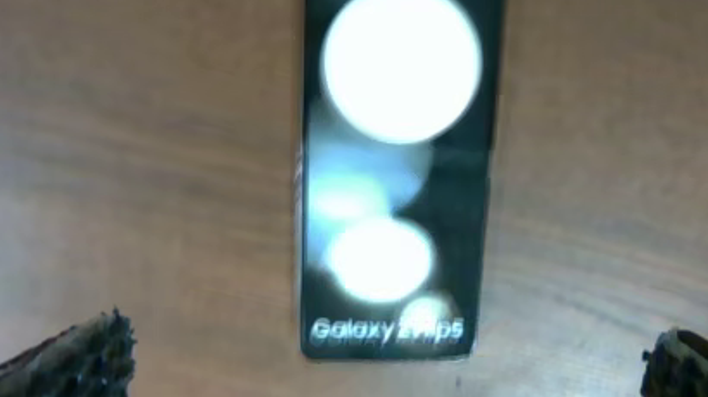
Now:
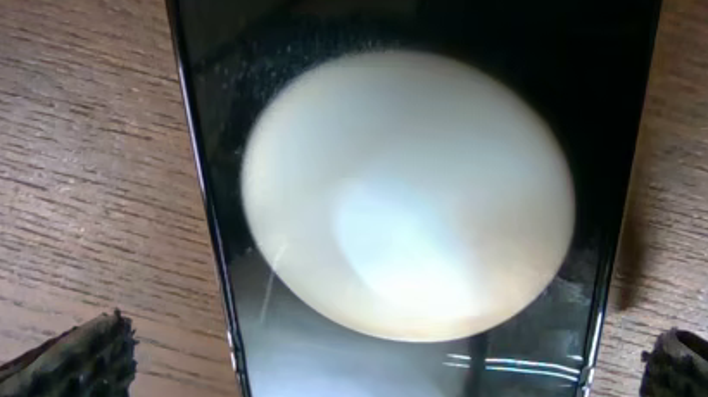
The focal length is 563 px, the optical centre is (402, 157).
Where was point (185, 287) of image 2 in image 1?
[267, 147]
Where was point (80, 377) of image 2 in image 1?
on the gripper
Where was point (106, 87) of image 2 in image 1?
[246, 23]
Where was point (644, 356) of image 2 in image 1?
on the gripper
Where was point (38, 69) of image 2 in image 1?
[208, 13]
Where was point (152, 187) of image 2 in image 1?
[260, 82]
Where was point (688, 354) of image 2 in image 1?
on the gripper
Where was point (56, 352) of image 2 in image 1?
on the gripper
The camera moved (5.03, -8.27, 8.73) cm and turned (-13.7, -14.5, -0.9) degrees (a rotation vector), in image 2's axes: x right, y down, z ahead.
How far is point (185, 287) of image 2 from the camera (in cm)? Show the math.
Match in image 1: (267, 147)
Lens distortion: small
With the camera's turn undone = (267, 147) rotated by (13.7, 14.5, 0.9) degrees = (412, 10)
Parallax in y = 10 - 287 = -277 px
Pixels from centre = 10 - 157 = -147 px
Depth = (focal length * move down - pixels from centre * move ahead) / parallax = (563 * (-8.27) - (-147) * 8.73) / (-277) = (-4656.01 - (-1283.31)) / (-277) = -3372.7 / (-277) = 12.2 cm
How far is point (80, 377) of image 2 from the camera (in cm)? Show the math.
Match in image 1: it moves with the camera, so can't triangulate
Estimated depth: about 8.0 cm
